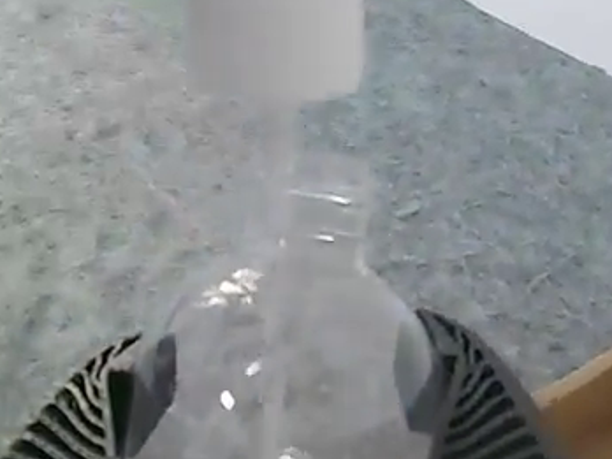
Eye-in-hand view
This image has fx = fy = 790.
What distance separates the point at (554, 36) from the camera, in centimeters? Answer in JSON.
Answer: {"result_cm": 45.5}
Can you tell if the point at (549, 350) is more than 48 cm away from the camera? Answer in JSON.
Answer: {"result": false}
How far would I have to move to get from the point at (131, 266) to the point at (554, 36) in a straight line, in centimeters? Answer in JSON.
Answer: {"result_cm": 29.5}
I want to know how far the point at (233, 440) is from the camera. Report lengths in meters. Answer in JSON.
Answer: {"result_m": 0.111}
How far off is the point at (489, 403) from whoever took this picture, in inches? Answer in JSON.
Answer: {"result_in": 4.1}
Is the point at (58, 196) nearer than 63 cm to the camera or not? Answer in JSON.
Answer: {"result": true}
